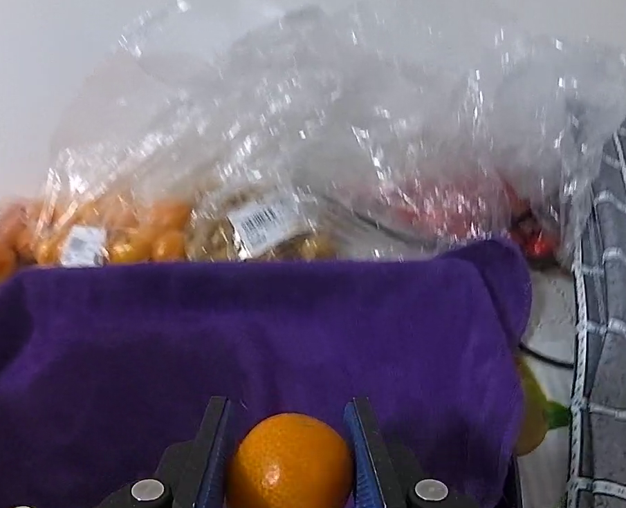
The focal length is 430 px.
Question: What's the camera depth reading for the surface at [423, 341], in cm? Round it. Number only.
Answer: 22

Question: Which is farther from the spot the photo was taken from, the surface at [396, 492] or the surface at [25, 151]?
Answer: surface at [25, 151]

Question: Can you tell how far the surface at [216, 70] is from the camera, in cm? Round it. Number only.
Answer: 33

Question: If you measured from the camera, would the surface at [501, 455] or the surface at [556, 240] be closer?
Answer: surface at [501, 455]

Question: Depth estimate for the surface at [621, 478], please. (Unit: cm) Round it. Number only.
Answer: 12

